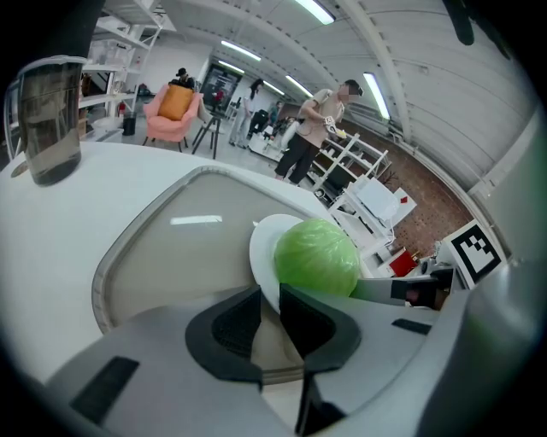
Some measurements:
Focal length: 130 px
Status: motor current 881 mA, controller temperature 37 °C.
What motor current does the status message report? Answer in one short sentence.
The motor current is 881 mA.
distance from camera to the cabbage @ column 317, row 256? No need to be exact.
~11 cm.
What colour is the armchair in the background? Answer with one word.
Pink
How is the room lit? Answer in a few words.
Brightly, by ceiling strip lights
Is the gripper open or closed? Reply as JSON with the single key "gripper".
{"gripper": "open"}
